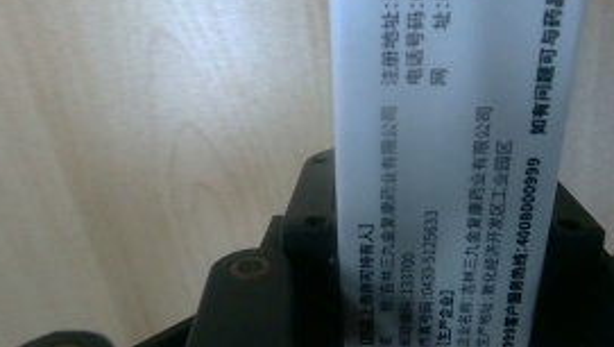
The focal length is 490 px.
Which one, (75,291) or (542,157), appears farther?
(75,291)

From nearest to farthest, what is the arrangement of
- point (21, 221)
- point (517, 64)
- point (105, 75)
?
point (517, 64) → point (105, 75) → point (21, 221)

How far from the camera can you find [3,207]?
0.606ft

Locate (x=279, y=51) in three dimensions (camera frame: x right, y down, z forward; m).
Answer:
(-0.008, -0.036, 0.148)

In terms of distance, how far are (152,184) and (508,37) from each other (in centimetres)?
14.0

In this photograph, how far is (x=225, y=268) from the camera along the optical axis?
7.6cm

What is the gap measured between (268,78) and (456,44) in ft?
0.324

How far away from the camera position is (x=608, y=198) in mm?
153

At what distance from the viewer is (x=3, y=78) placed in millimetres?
164

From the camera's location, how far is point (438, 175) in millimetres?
66

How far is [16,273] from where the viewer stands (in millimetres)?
196

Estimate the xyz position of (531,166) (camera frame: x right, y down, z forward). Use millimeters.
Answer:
(31, -1, 64)

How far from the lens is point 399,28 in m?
0.059

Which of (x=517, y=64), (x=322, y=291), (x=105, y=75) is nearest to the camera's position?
(x=517, y=64)

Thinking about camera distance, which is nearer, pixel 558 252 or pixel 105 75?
pixel 558 252

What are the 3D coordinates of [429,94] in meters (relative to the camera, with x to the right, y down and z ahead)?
(0.016, -0.010, 0.062)

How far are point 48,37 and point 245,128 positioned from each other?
0.208 ft

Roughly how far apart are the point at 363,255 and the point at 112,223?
13.2 centimetres

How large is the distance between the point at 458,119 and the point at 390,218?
0.018 m

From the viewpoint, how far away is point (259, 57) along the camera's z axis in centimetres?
15.0

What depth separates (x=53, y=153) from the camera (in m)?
0.173
